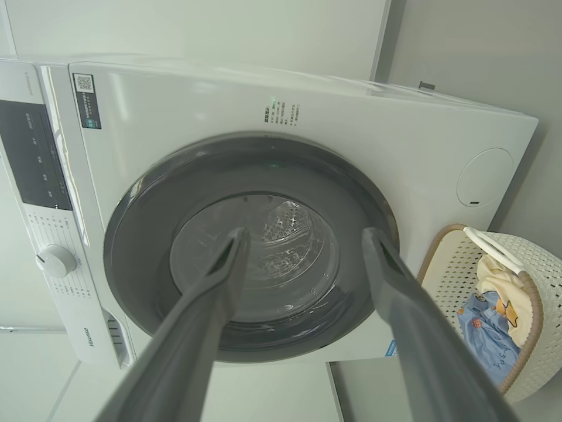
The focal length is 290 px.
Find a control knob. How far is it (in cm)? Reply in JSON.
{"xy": [56, 261], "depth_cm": 43.8}
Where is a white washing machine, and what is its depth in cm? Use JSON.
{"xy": [389, 147], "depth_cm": 42.4}
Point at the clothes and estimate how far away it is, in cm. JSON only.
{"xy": [492, 317], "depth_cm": 45.4}
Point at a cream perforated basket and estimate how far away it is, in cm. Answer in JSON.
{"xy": [559, 287], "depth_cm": 34.2}
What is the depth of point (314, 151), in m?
0.37
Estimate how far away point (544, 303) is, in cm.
32.6
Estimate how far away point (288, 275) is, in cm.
58.0
